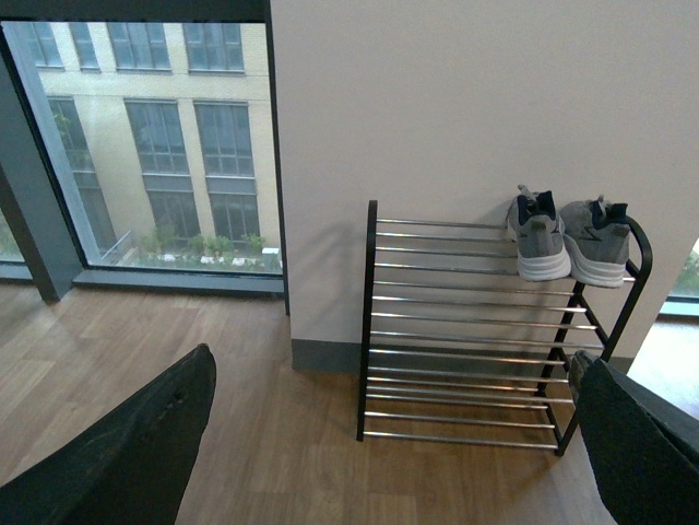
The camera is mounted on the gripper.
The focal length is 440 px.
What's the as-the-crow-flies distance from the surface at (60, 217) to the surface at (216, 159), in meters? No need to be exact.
Between the surface at (60, 217) and the surface at (216, 159), the distance is 0.7 m.
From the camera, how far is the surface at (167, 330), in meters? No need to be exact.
Looking through the camera, the surface at (167, 330) is about 1.4 m away.
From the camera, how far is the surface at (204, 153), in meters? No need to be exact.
The surface at (204, 153) appears at a camera distance of 1.3 m.
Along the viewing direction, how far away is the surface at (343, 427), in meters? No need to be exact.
The z-distance from the camera to the surface at (343, 427) is 1.0 m.
